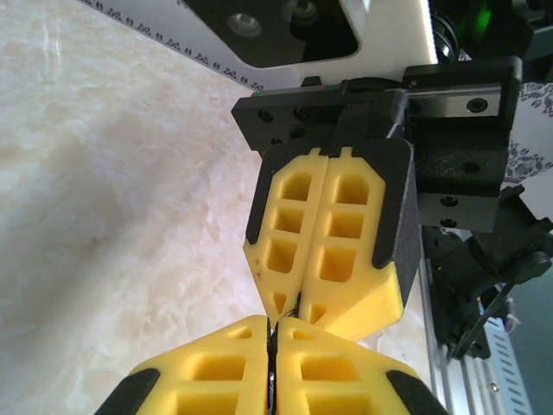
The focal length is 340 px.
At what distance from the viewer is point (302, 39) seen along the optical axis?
0.338 feet

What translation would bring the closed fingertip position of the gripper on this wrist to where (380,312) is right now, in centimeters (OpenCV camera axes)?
(3.2, -0.3, 0.8)

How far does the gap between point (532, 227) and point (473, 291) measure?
0.367ft

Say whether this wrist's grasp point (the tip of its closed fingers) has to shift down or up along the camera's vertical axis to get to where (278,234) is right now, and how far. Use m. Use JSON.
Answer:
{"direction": "up", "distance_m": 0.026}

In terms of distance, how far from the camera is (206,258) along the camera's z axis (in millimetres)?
338

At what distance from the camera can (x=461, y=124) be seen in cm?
11.7

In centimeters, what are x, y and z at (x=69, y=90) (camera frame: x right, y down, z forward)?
(-24.5, -14.6, 41.0)

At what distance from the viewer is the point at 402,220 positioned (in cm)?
9.6

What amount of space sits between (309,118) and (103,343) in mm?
232

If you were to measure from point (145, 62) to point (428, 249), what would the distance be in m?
0.498

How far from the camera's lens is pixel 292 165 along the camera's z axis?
11.8 cm

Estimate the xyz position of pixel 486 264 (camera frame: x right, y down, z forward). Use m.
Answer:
(0.252, 0.063, 0.393)

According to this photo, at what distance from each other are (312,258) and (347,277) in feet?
0.041

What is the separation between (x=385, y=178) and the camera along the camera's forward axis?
10.0 centimetres

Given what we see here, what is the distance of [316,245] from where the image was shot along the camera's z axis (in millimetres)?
104

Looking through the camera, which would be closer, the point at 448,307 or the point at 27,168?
the point at 27,168

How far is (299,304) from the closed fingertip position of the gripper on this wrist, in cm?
1.3

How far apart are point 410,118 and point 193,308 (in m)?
0.245

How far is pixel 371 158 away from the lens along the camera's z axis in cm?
10.4

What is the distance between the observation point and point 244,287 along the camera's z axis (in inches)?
13.10

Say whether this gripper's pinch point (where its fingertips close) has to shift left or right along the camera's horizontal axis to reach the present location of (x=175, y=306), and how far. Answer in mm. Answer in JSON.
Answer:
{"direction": "left", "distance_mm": 83}

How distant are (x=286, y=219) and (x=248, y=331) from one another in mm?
45

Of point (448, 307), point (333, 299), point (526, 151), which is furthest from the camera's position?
point (526, 151)

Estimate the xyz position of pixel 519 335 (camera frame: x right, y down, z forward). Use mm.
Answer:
(334, 167, 451)

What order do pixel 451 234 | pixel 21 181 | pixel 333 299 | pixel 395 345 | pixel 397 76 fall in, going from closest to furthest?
pixel 333 299 → pixel 397 76 → pixel 21 181 → pixel 395 345 → pixel 451 234

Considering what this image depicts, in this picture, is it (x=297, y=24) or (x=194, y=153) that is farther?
(x=194, y=153)

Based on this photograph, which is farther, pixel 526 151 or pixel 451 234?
pixel 526 151
